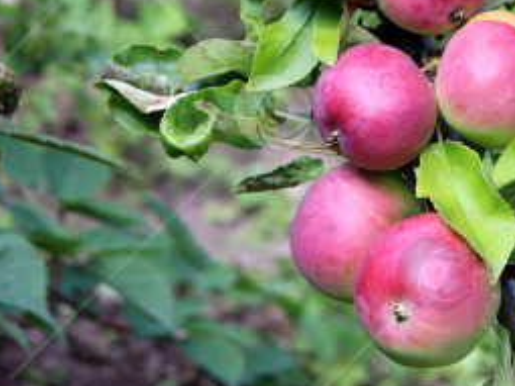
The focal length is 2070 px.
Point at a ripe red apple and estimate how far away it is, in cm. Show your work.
Pixel: (425, 294)
Edges: (400, 223), (449, 364)
Size in the image = sqrt((449 - 400)**2 + (364 - 223)**2) = 149 px
True size ~ 7.0 cm
Distance from the camera = focal length * true size / size in the image = 2070 * 7.0 / 149 = 97.2 cm
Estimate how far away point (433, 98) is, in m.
1.01
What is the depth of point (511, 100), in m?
0.99
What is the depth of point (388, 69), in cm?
99.6
